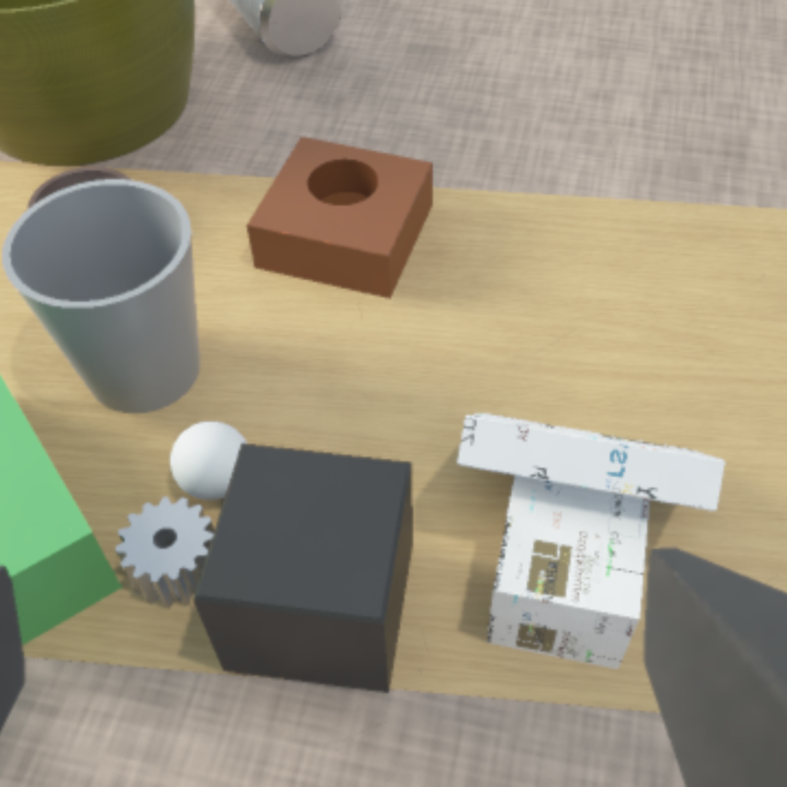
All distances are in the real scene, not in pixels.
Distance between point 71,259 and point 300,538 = 17.5 cm
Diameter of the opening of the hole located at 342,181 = 3.5 cm
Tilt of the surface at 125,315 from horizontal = 82°
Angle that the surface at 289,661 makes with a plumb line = 0°
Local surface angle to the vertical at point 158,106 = 15°
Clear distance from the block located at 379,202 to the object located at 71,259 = 4.8 cm
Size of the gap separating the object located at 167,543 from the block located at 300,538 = 1.1 cm
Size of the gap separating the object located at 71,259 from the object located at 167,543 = 5.7 cm
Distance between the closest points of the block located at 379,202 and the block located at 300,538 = 12.9 cm
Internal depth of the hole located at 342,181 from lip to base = 2.1 cm
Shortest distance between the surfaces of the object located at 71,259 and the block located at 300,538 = 6.8 cm
